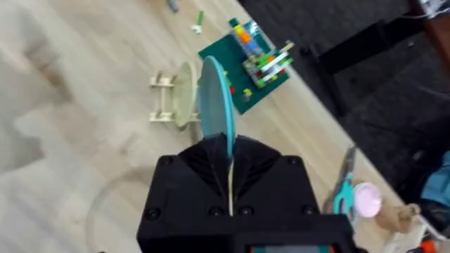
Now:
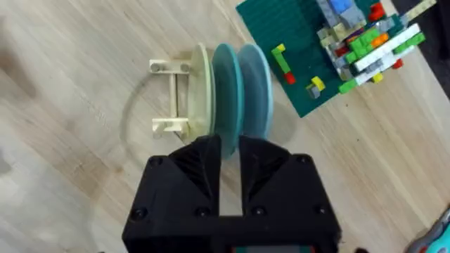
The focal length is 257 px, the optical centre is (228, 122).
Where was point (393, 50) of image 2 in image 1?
[278, 62]
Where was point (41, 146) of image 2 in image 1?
[70, 135]
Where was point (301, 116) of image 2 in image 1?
[241, 114]
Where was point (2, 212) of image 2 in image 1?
[31, 188]
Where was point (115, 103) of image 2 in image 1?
[125, 106]
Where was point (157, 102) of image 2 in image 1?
[152, 106]
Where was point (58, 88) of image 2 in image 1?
[87, 96]
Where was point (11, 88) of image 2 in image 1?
[55, 96]
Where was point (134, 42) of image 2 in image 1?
[138, 70]
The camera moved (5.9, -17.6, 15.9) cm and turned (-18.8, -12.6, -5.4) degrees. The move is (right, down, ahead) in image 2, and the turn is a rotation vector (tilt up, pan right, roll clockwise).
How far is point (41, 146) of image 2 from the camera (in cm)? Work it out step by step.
Same point in image 1: (70, 135)
Lens distortion: small
Without the rotation = (70, 135) rotated by (18.8, 12.6, 5.4) degrees = (138, 40)
Shift in y = 40 − 146 = -106 px
Pixels from centre = 40 − 122 = -82 px
Depth = (focal length × move down − pixels from centre × move ahead) ÷ shift = (257 × (-17.6) − (-82) × 15.9) ÷ (-106) = (-4523.2 − (-1303.8)) ÷ (-106) = -3219.4 ÷ (-106) = 30.4 cm
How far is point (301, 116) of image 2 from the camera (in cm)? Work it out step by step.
Same point in image 1: (241, 114)
Lens distortion: small
Without the rotation = (241, 114) rotated by (18.8, 12.6, 5.4) degrees = (308, 28)
Shift in y = 28 − 116 = -88 px
Pixels from centre = 28 − 122 = -94 px
Depth = (focal length × move down − pixels from centre × move ahead) ÷ shift = (257 × (-17.6) − (-94) × 15.9) ÷ (-88) = (-4523.2 − (-1494.6)) ÷ (-88) = -3028.6 ÷ (-88) = 34.4 cm
